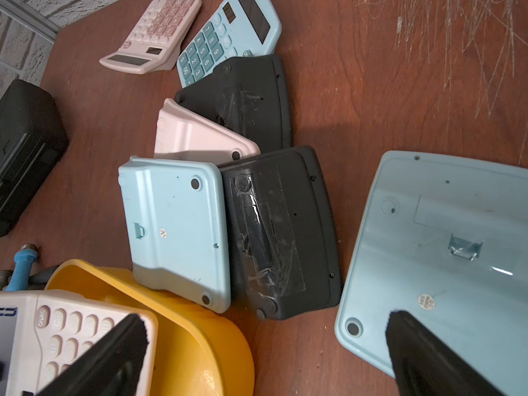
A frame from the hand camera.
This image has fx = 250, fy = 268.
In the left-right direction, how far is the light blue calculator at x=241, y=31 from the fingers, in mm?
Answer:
32 mm left
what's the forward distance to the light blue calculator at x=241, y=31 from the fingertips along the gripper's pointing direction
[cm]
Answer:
26.2 cm
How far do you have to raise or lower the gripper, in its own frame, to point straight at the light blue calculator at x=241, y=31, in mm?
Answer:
103 mm up
